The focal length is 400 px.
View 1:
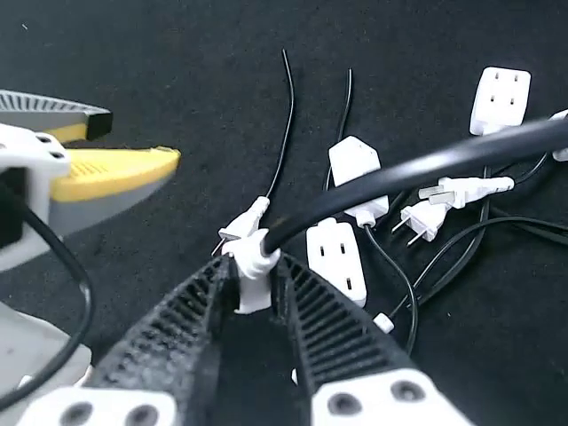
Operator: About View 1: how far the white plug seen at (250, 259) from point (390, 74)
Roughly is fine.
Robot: Taking depth into account, the white plug seen at (250, 259) and point (390, 74) are 233 mm apart.
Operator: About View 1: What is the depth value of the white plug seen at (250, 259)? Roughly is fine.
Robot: The camera is separated from the white plug seen at (250, 259) by 128 mm.
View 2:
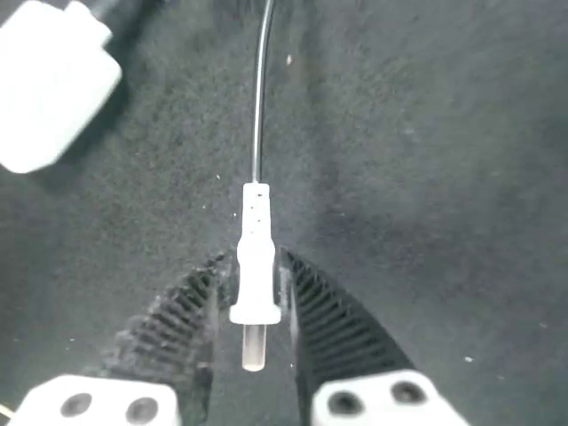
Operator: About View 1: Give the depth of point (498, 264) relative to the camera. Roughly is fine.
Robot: The estimated depth of point (498, 264) from the camera is 229 mm.
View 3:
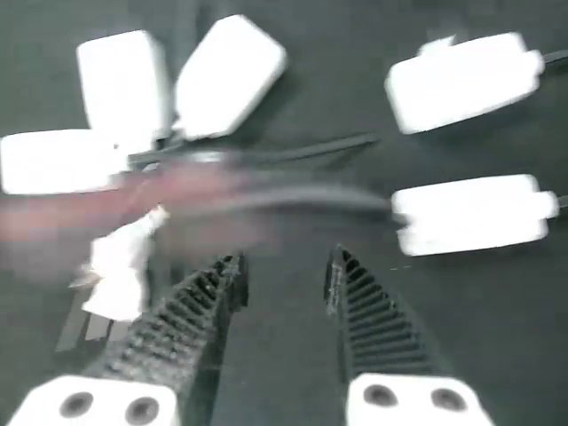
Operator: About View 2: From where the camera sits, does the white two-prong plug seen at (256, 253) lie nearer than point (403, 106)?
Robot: Yes.
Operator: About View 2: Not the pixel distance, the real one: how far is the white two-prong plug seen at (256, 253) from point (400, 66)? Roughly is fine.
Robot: Point (400, 66) lies at a distance from the white two-prong plug seen at (256, 253) of about 82 mm.
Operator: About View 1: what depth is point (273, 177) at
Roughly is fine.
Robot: The estimated depth of point (273, 177) from the camera is 275 mm.
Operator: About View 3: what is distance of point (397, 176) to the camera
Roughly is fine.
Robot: The estimated depth of point (397, 176) from the camera is 188 mm.
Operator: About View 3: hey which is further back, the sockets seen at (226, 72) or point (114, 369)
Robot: For the sockets seen at (226, 72) versus point (114, 369), the deeper object is the sockets seen at (226, 72).
